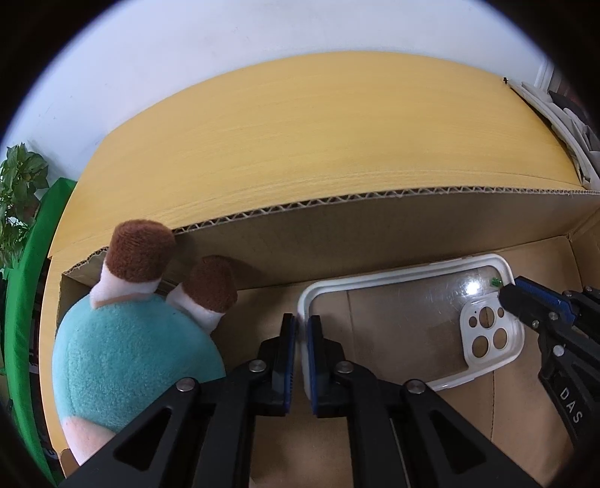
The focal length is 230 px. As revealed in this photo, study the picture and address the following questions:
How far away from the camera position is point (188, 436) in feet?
0.15

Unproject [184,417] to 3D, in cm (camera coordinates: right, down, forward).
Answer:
(-3.5, 4.8, 5.0)

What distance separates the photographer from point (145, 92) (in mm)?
332

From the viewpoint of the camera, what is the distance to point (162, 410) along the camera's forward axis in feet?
0.17

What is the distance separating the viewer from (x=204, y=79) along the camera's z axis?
1.186 ft

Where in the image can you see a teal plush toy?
(135,357)

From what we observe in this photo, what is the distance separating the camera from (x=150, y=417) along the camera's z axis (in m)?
0.05

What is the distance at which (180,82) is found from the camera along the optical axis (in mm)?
349

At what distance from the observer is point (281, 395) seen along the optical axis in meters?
0.07

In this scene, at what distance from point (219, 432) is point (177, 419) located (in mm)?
15

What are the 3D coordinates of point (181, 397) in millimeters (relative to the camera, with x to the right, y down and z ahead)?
(-40, 47, 58)

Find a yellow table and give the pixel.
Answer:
(319, 124)

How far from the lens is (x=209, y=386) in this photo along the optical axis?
0.228ft

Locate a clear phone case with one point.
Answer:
(409, 323)

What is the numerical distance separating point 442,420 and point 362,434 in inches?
1.21
